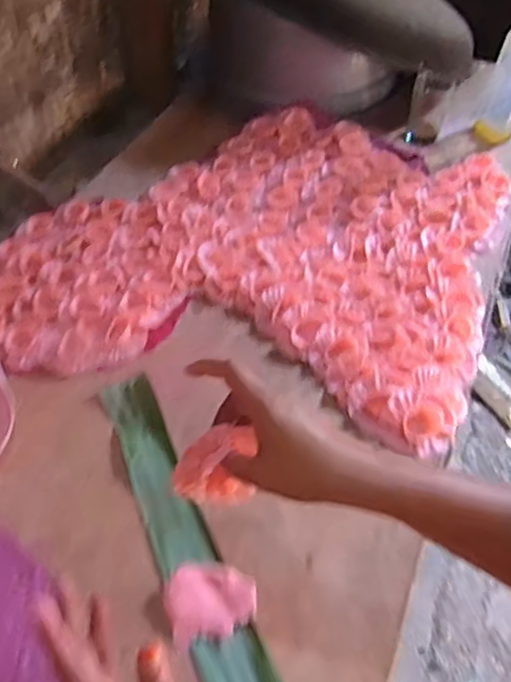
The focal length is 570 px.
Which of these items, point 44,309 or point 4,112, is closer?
point 44,309

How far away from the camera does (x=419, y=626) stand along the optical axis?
1.405 meters

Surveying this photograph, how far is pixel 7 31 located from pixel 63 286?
464mm

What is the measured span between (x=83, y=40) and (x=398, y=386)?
34.85 inches

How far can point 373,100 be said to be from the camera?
1.088m

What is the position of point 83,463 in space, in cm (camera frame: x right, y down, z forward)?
(-19.0, 13.5, 61.3)

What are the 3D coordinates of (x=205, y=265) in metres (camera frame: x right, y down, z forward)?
(-0.071, -0.105, 0.790)

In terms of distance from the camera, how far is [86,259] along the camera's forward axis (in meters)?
0.806

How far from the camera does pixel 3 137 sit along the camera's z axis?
974 millimetres

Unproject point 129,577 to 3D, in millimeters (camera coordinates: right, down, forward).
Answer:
(-121, 226, 538)

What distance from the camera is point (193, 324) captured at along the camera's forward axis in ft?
2.414

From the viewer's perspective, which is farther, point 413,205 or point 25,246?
point 413,205

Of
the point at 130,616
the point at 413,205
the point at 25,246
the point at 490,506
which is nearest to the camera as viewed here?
the point at 490,506

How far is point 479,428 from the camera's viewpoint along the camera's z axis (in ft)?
5.980

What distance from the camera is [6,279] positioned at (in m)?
0.765

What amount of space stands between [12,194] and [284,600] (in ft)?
2.787

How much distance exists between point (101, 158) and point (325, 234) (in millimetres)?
613

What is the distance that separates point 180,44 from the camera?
1402 millimetres

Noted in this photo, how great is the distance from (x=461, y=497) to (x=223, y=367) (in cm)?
18.5

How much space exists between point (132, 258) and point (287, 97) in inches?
20.04

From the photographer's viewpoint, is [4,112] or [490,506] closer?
[490,506]

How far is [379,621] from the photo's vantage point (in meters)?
0.518

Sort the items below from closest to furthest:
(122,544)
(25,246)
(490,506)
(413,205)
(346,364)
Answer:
(490,506)
(122,544)
(346,364)
(25,246)
(413,205)
